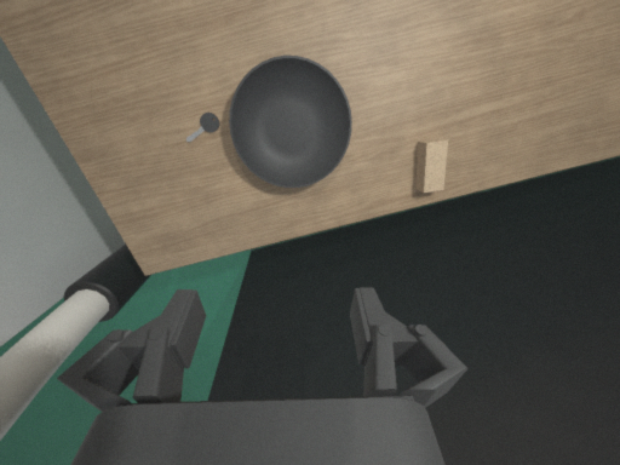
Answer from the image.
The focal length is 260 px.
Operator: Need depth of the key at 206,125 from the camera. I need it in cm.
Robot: 37.6 centimeters
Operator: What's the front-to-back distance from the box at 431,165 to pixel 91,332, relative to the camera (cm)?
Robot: 98.5 centimeters
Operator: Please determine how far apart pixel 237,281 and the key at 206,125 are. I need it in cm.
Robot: 105.7 centimeters
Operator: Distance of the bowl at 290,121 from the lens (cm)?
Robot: 38.2 centimeters
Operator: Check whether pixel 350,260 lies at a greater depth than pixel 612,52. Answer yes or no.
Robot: Yes
